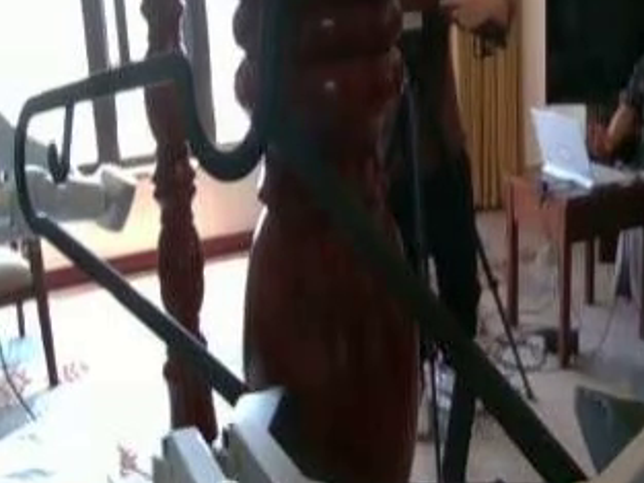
[request] Which of the surface at [447, 109] and the surface at [23, 286] is at the front, depth-wise?
[reply] surface at [447, 109]
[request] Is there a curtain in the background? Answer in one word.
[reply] Yes
[request] Tell me how far into the scene the surface at [428, 161] sits, measured from the camera. Use metres. Digits only.
[reply] 2.38
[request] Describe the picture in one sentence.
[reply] A dark hanger is in front of a turned reddish-brown wooden post, with a light-coloured gripper at the bottom and a room with a laptop on a wooden table behind.
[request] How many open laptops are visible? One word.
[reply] One
[request] So how much further back is the surface at [622, 97] than the point seen at [315, 97], then, in metres? Digits only.
[reply] 3.16
